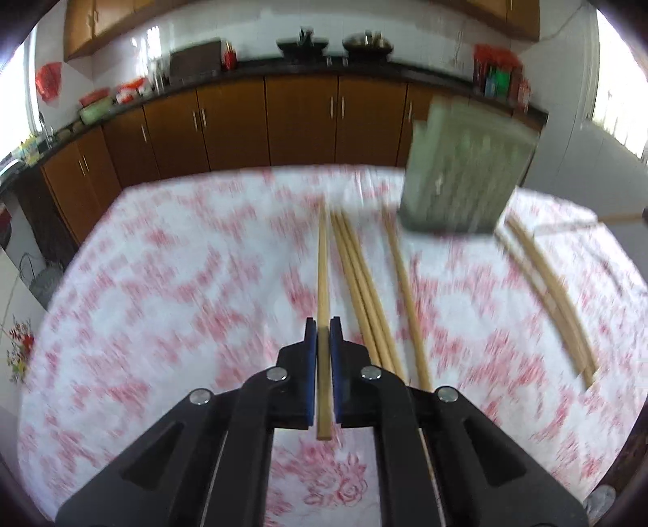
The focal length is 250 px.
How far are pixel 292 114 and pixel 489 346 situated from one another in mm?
1307

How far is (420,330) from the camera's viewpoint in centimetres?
17.4

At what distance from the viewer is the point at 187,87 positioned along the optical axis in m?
0.91

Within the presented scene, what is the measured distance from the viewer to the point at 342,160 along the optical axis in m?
1.33

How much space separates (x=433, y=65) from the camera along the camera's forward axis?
1.26 m

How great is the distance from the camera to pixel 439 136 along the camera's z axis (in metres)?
0.17

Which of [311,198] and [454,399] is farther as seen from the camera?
[311,198]

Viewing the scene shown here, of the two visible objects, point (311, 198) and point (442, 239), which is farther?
point (311, 198)

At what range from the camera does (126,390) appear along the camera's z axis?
123 mm

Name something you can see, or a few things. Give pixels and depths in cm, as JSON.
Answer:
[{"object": "green perforated utensil holder", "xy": [462, 170], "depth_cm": 19.3}]

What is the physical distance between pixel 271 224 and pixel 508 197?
0.878 feet

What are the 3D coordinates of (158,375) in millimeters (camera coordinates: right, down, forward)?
(-118, 80, 138)

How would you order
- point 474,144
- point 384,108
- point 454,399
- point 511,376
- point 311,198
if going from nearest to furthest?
1. point 454,399
2. point 511,376
3. point 474,144
4. point 311,198
5. point 384,108

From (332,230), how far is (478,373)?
0.19 m

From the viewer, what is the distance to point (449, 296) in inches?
7.73

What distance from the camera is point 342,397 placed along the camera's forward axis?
7.2 centimetres

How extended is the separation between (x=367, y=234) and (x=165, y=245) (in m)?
0.22

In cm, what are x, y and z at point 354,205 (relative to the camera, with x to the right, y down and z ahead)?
(3.7, -6.9, 28.5)
